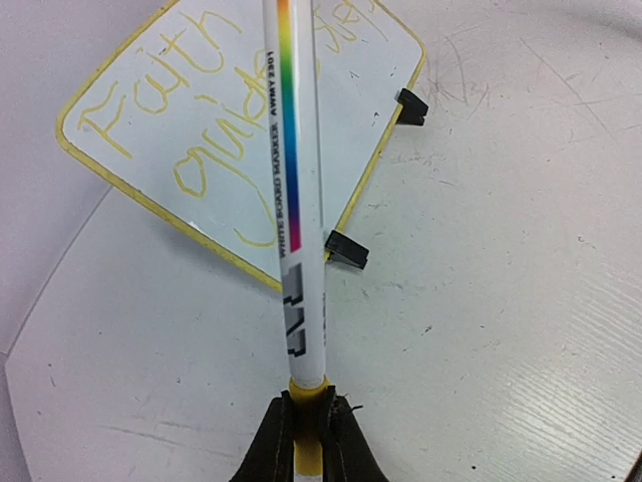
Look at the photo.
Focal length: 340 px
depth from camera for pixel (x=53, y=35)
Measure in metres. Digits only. 0.355
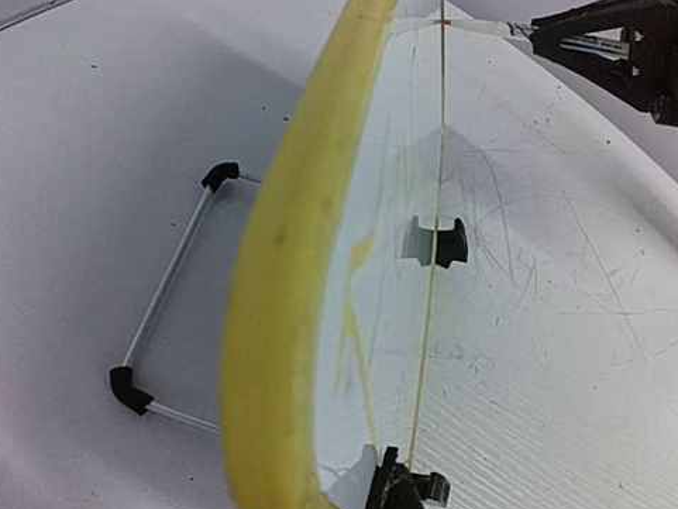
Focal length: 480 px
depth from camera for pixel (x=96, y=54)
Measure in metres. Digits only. 0.323
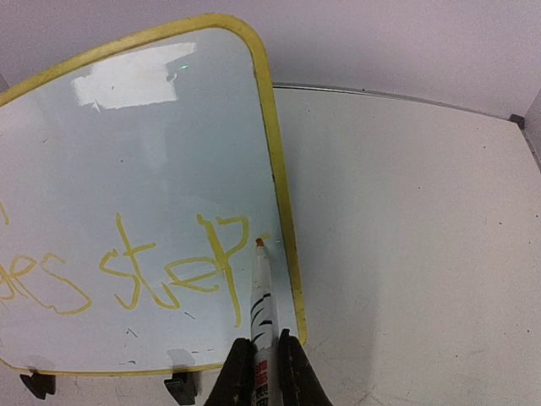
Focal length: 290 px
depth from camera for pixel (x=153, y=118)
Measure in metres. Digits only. 0.111
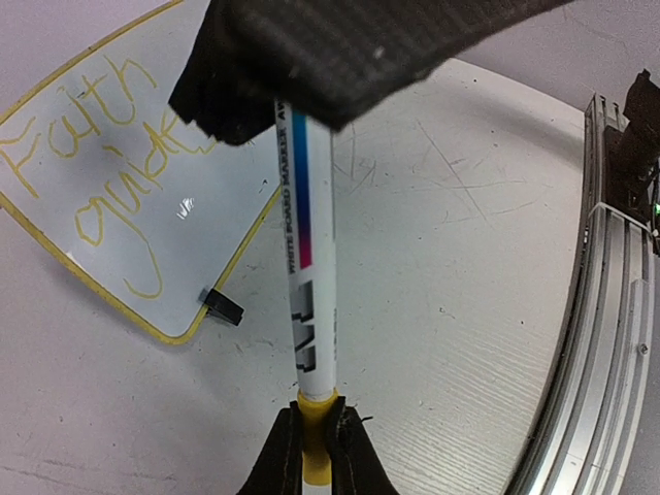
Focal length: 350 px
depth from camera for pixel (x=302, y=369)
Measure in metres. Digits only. 0.080
